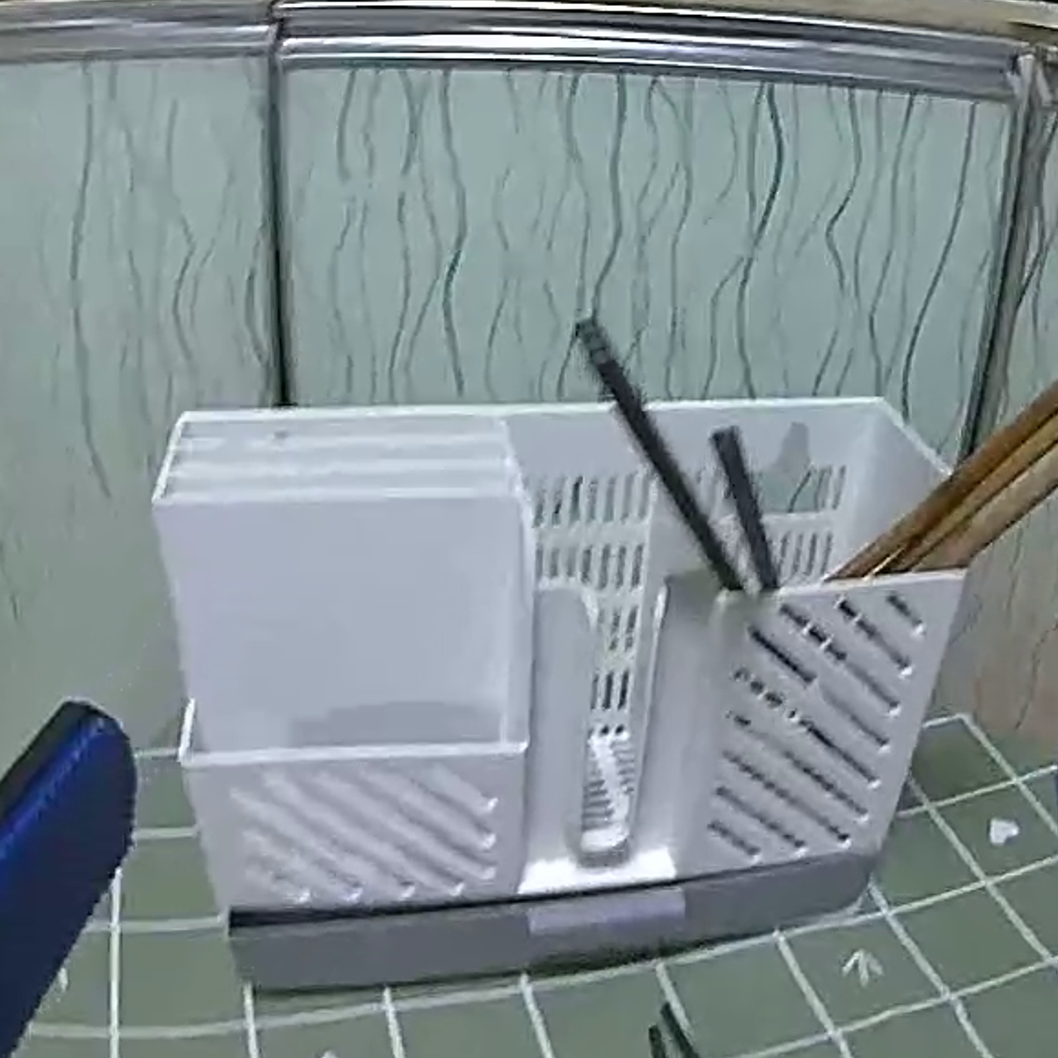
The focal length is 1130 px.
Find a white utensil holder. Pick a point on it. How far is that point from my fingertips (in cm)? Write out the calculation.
Where the fingertips would meet: at (587, 701), depth ≈ 13.1 cm
White utensil holder: at (371, 571), depth ≈ 31.4 cm
Ahead = object depth - fingertip depth = 31.4 - 13.1 = 18.3 cm
Right of the fingertips ≈ -6.2 cm
Down from the fingertips ≈ 1.1 cm
Distance = sqrt(ahead^2 + right^2 + down^2) = sqrt(18.3^2 + (-6.2)^2 + 1.1^2) = 19.4 cm
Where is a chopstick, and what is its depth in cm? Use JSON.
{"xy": [717, 563], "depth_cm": 30.5}
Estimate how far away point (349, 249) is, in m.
0.659
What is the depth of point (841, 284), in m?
0.679
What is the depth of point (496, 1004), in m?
0.350
